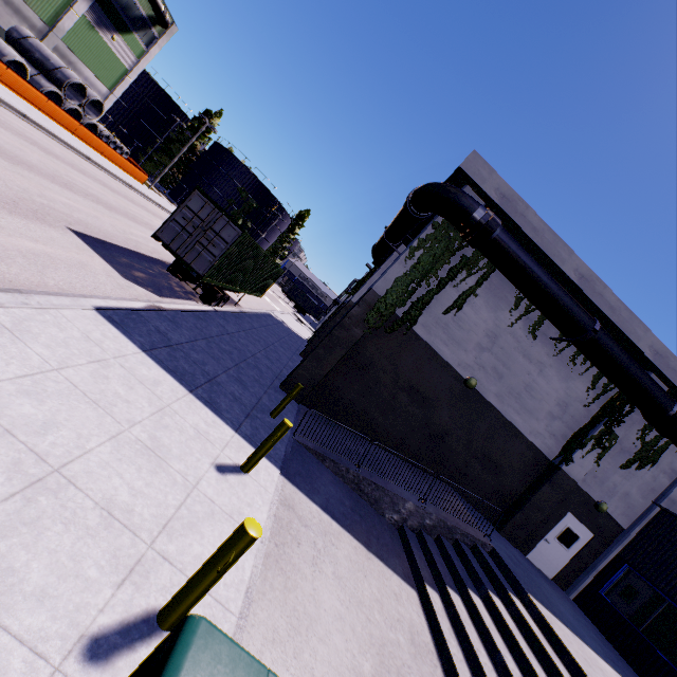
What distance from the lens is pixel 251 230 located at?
58625mm

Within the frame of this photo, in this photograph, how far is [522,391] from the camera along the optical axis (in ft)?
43.4

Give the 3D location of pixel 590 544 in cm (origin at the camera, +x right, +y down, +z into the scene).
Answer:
(1005, 820, 1348)

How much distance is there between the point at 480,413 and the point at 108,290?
512 inches

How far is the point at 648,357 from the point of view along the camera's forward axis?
12.3 m

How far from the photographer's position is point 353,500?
903cm

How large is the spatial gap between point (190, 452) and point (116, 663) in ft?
9.72

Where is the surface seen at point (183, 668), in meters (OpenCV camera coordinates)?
(-0.88, 1.87, 1.92)

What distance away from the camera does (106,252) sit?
11.0 meters

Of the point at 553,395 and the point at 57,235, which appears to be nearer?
the point at 57,235

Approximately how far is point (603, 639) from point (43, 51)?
4704cm

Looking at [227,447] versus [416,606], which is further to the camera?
[416,606]

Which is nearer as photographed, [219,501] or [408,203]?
[219,501]

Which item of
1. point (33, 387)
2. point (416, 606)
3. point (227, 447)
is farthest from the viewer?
point (416, 606)

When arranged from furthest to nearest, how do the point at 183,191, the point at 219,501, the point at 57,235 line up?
the point at 183,191
the point at 57,235
the point at 219,501

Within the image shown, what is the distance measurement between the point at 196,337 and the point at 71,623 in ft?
26.1

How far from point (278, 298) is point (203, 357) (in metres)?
49.0

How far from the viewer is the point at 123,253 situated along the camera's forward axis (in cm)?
1227

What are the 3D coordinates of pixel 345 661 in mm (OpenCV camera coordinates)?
(89, 4188, 4387)

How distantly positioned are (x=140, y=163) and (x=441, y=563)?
65.2 metres

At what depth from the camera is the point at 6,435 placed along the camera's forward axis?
11.2 feet

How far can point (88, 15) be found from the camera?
29562 millimetres

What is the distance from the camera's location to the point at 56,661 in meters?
2.38
